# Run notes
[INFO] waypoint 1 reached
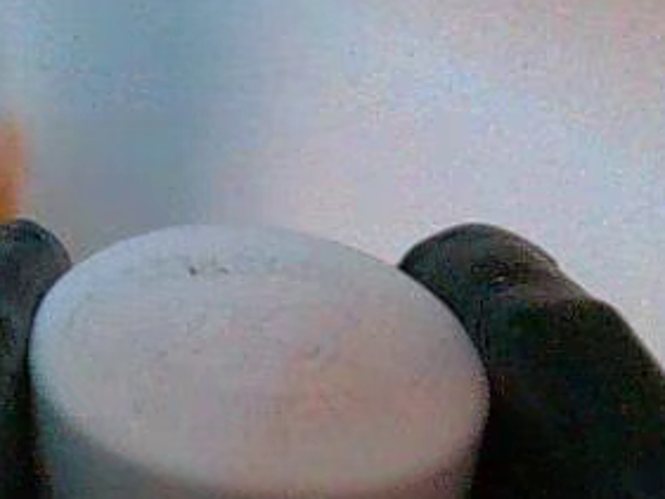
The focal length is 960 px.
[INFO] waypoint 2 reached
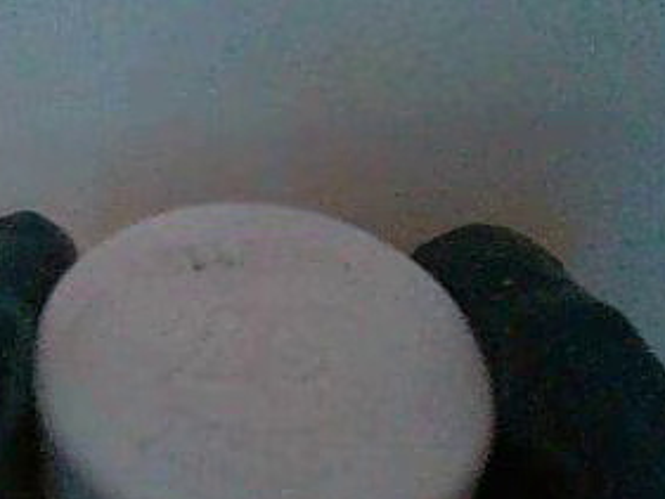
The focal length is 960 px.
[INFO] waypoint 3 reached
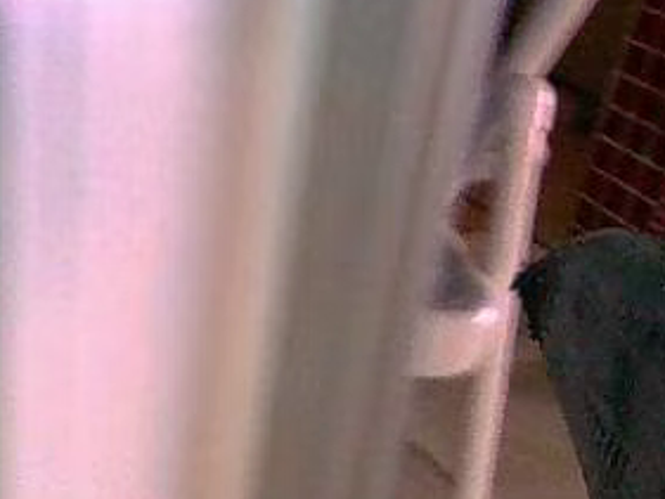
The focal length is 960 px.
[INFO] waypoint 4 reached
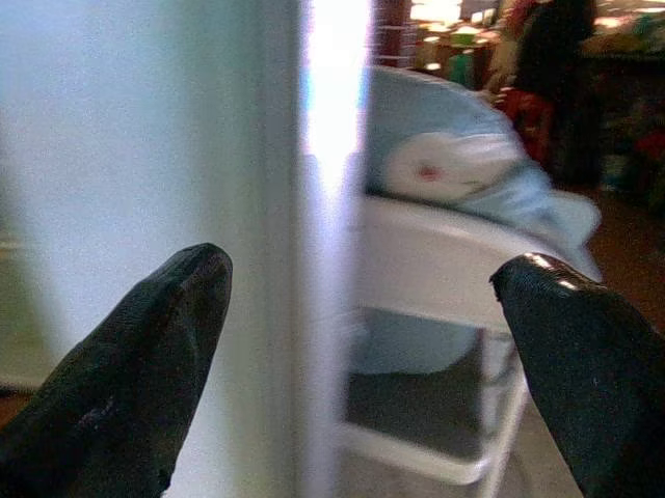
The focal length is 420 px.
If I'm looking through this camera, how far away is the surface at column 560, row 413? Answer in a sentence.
The surface at column 560, row 413 has a depth from the camera of 7.7 centimeters.
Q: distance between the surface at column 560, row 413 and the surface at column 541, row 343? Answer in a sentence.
The estimated distance from the surface at column 541, row 343 to the surface at column 560, row 413 is 1.3 centimeters.
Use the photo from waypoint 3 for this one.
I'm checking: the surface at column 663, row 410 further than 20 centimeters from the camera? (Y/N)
N
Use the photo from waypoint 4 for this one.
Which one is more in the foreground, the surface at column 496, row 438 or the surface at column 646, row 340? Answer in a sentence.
Weighing the surface at column 496, row 438 against the surface at column 646, row 340 for camera distance, the nearer is the surface at column 646, row 340.
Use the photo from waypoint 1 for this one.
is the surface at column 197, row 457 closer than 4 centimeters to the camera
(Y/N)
N
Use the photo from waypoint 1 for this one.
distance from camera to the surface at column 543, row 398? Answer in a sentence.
The estimated depth of the surface at column 543, row 398 from the camera is 7.2 centimeters.
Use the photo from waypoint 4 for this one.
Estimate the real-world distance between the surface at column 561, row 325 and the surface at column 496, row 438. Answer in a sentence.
A straight line from the surface at column 561, row 325 to the surface at column 496, row 438 would be 60.4 centimeters long.
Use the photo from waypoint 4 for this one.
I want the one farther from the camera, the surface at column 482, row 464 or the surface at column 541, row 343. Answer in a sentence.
Comparing how far the surface at column 482, row 464 and the surface at column 541, row 343 are from the camera, the farther is the surface at column 482, row 464.
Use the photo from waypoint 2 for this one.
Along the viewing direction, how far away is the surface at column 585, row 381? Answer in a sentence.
The surface at column 585, row 381 appears at a camera distance of 7.0 centimeters.
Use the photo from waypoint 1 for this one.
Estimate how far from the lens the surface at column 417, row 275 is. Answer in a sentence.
The surface at column 417, row 275 has a depth from the camera of 9.6 centimeters.
